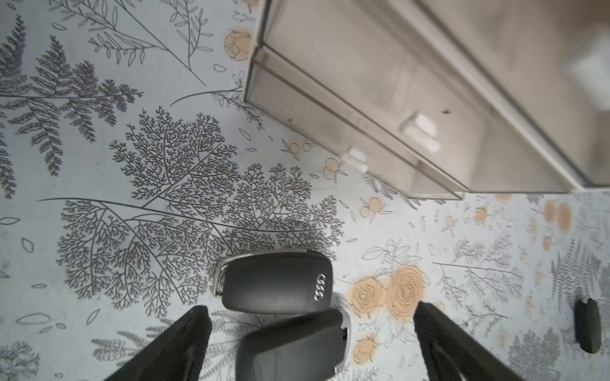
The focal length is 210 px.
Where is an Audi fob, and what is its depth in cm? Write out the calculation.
Location: (274, 282)
Opposite edges: (213, 281), (332, 281)
Apparent size = 332 − 213 = 119 px
Actual size ≈ 7.1 cm
Depth = focal length × actual size / apparent size = 210 × 7.1 / 119 = 12.5 cm
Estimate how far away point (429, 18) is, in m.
0.057
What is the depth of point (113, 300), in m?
0.110
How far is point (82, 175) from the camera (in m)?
0.106
